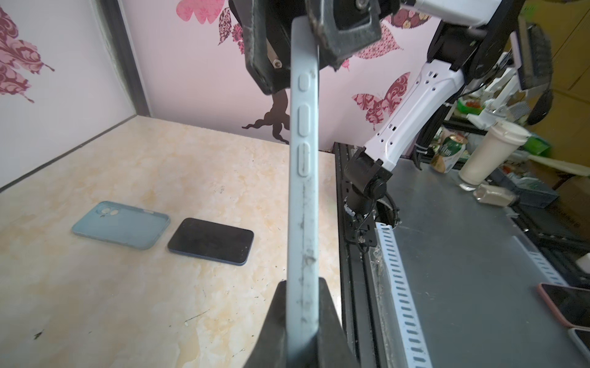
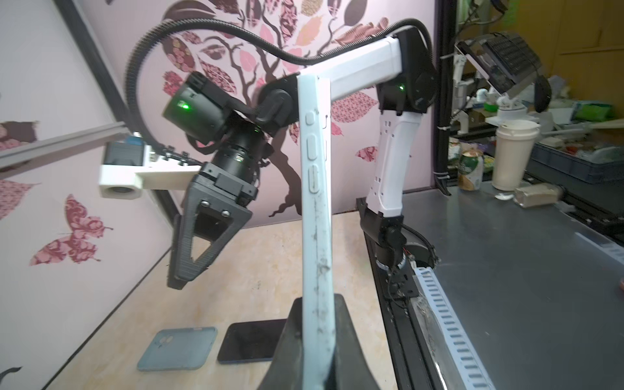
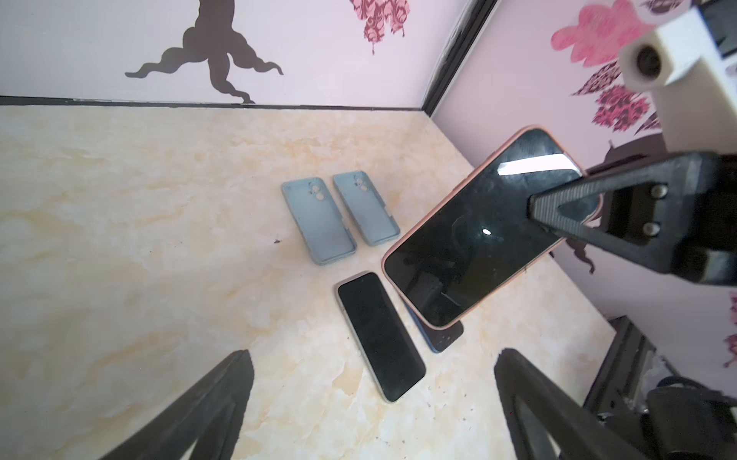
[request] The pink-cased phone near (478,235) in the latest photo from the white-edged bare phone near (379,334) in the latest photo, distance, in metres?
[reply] 0.21m
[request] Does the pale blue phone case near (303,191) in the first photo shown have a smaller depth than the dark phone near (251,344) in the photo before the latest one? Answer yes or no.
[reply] yes
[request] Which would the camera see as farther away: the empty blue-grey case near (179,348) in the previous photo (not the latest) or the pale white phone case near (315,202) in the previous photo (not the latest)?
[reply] the empty blue-grey case
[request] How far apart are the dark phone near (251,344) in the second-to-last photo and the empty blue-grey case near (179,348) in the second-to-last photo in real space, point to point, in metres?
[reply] 0.17m
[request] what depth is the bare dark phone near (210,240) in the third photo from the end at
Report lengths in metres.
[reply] 0.40m
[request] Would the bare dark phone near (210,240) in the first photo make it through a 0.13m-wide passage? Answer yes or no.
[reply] yes
